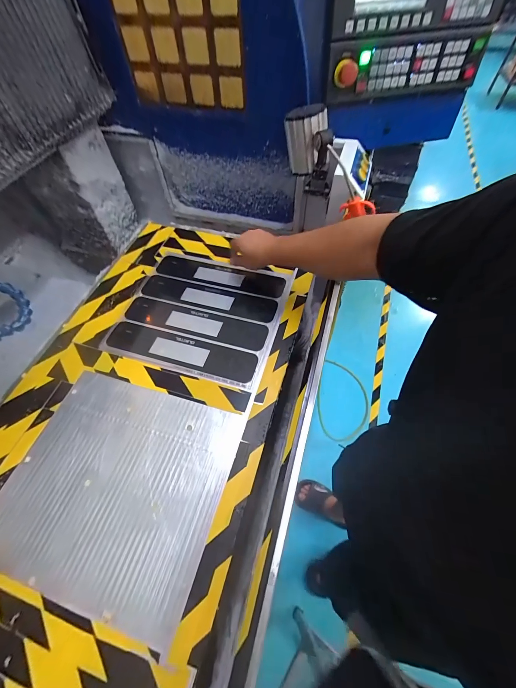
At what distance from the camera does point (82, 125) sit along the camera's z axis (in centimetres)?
72.3

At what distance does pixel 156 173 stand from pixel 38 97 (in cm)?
34.7

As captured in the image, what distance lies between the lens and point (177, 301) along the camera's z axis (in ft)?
2.075

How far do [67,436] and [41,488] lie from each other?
82 millimetres

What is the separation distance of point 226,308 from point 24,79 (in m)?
0.627

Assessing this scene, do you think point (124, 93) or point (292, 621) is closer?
point (124, 93)

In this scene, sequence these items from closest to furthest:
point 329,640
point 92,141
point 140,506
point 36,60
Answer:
point 140,506 → point 36,60 → point 92,141 → point 329,640

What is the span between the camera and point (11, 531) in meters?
0.410

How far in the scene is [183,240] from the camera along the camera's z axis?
742 millimetres

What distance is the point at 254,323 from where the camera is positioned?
59.2 centimetres

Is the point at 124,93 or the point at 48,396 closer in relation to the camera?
the point at 48,396

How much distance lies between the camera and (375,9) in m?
0.600

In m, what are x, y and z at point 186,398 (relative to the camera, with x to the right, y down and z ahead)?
(-0.129, 0.099, 0.508)

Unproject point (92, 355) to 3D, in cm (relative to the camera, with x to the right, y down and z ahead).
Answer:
(-33.3, 2.2, 56.7)

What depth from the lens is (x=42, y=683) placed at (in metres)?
0.328

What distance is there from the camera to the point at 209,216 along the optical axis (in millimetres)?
1010

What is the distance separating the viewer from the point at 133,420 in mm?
494

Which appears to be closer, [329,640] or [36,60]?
[36,60]

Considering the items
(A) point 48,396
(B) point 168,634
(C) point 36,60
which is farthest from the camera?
(C) point 36,60

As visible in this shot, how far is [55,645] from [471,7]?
1.351 m

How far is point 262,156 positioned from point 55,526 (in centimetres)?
94.2

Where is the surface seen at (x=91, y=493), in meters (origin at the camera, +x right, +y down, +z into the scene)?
(-0.259, 0.232, 0.436)

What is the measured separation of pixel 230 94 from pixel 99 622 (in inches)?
41.70
